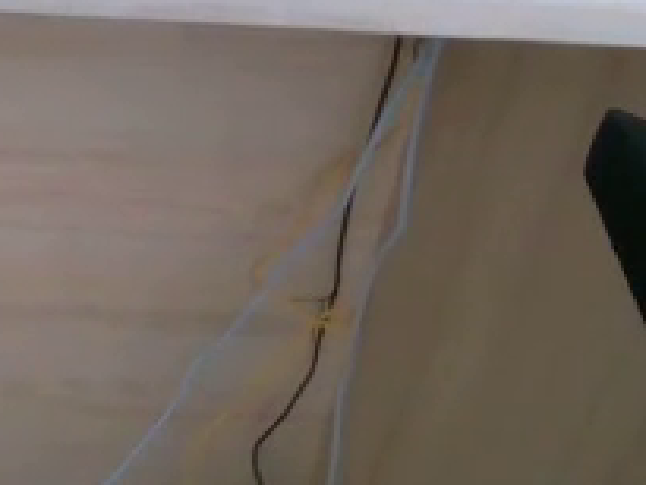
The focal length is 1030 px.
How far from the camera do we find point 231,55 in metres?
0.843

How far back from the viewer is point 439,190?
85.6cm

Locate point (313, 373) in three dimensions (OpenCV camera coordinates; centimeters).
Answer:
(-1.8, 13.8, 110.2)

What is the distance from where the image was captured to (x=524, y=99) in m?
0.714

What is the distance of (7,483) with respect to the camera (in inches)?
46.90

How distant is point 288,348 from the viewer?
1.073 metres

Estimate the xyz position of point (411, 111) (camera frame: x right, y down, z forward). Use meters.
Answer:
(0.067, -0.110, 0.884)

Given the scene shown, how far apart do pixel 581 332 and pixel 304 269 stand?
386mm

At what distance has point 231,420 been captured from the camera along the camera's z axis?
3.751 ft

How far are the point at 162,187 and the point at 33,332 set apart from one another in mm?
234

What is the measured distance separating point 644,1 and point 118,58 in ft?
1.785

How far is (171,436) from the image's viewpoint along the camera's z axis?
3.774ft

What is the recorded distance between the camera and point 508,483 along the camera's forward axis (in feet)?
2.443

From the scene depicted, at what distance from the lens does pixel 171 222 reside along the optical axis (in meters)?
0.951

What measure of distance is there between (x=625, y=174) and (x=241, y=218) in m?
0.832

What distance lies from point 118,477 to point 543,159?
0.704 m

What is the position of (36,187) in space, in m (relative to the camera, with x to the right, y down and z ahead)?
(-0.264, -0.049, 0.901)

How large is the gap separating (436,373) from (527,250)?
18.1cm
